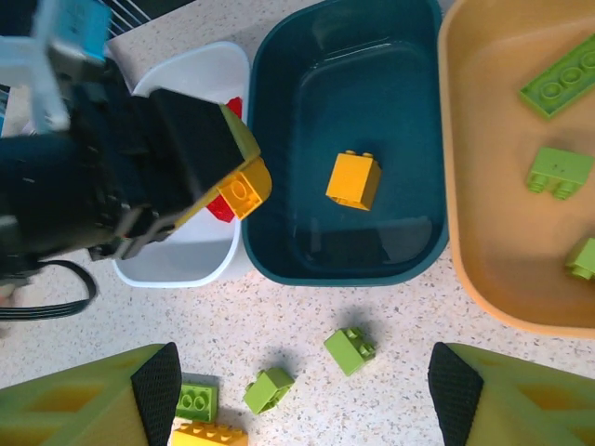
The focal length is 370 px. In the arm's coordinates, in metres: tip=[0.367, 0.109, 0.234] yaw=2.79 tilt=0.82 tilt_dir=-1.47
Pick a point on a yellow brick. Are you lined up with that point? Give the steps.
Yellow brick: at (354, 181)
Where the gripper would land, going straight down: (423, 334)
Gap right in the image: about -0.039 m
Gap up in the image: about 0.123 m
Image right, in the arm's axes = (cos(yaw), sin(yaw)) = (cos(2.79), sin(2.79)) = (-0.939, 0.344)
Image up, in the arm's axes = (-sin(yaw), cos(yaw)) = (-0.344, -0.939)
Move = gap right * image right + gap up * image up = -0.039 * (-0.939, 0.344) + 0.123 * (-0.344, -0.939) = (-0.006, -0.129) m
Goal = tip + move = (0.367, 0.109) + (-0.006, -0.129) = (0.361, -0.020) m
Distance to move = sqrt((-0.006)^2 + (-0.129)^2) = 0.129 m
Lined up (within 0.02 m)? 0.129 >= 0.02, so no
